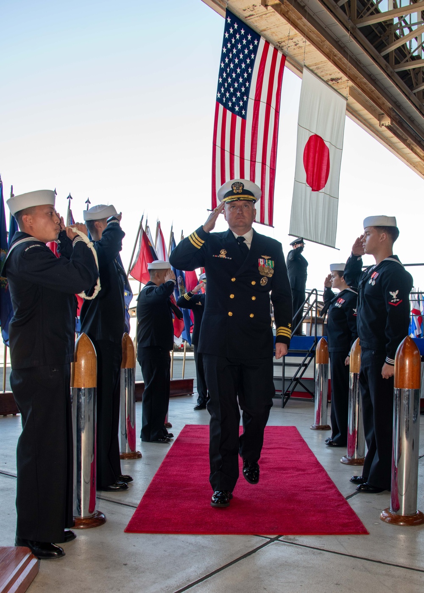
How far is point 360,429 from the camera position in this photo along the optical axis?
4766 millimetres

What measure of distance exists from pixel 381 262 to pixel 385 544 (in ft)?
6.63

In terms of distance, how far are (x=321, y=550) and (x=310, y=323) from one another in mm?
9503

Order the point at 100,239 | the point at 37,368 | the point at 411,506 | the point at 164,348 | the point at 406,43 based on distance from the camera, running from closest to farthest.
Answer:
1. the point at 37,368
2. the point at 411,506
3. the point at 100,239
4. the point at 164,348
5. the point at 406,43

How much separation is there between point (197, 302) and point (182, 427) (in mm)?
2009

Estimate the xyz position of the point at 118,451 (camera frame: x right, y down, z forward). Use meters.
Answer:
(-0.71, 1.19, 3.94)

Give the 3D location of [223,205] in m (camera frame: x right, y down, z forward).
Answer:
(0.08, -0.66, 3.73)

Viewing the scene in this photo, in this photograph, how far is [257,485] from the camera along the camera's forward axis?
3.98m

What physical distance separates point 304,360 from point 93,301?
5.65 meters

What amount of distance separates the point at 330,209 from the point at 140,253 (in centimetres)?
416

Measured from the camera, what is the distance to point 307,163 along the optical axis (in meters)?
10.4

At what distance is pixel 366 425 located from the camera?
404cm

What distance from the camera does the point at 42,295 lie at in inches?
107

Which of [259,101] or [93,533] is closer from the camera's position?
[93,533]

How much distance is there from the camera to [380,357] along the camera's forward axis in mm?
3818

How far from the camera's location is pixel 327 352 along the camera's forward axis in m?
6.74

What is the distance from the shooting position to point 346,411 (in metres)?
5.59

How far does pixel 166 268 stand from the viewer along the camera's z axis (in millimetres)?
6121

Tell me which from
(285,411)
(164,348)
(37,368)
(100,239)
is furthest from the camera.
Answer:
(285,411)

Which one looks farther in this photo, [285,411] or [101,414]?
[285,411]

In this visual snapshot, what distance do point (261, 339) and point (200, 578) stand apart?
167 centimetres

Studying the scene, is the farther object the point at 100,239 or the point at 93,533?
the point at 100,239

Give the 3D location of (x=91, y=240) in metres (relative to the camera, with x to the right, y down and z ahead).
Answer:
(-0.99, -0.46, 4.23)
